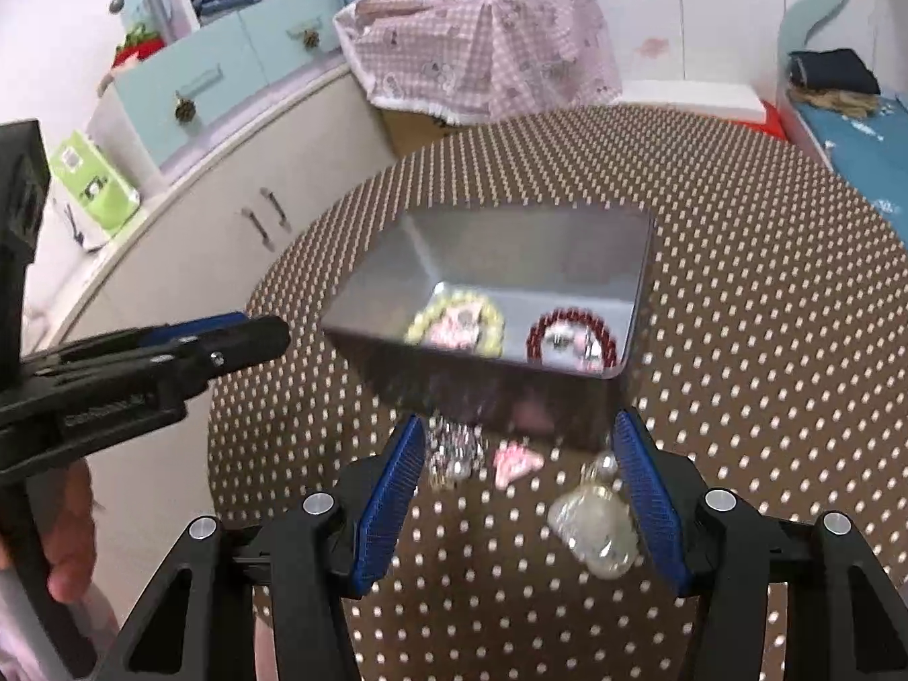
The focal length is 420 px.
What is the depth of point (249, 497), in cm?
20.3
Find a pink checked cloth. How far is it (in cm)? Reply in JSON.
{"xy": [513, 43], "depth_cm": 81.5}
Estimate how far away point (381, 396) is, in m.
0.224
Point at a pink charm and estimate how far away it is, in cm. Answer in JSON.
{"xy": [513, 458], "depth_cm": 18.5}
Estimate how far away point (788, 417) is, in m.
0.169
